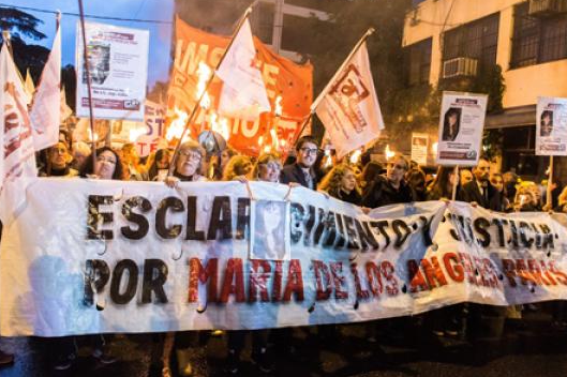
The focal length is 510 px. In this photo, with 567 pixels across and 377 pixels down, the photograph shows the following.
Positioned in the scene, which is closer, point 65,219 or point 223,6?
point 65,219

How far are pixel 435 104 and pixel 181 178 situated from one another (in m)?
13.5

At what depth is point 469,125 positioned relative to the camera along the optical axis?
5653 mm

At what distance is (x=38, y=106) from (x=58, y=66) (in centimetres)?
41

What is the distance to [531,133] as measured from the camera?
12845mm

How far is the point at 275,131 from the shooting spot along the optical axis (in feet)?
27.3

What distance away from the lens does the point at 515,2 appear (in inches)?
539

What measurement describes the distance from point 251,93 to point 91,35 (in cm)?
175

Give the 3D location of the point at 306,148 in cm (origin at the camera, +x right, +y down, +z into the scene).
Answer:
(24, -42, 538)

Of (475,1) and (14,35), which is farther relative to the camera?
(14,35)

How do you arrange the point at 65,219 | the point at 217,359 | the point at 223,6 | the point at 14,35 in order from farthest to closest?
the point at 223,6
the point at 14,35
the point at 217,359
the point at 65,219

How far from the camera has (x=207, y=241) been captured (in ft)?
13.7

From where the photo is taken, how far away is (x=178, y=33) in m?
7.36

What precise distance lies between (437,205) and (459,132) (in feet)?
2.98

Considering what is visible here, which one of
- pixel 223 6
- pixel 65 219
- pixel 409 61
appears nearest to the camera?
pixel 65 219

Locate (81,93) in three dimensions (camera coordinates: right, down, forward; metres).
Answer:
(-1.97, -0.93, 5.06)

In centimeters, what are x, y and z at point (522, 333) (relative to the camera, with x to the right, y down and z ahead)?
(276, 168, 588)

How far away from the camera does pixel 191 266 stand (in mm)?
4084

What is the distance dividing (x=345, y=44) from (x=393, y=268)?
1765 centimetres

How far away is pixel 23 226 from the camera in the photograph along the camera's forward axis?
383cm

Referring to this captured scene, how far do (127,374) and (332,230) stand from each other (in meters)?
2.10

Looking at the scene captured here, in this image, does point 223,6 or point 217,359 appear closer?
point 217,359

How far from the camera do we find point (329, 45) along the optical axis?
21734 millimetres
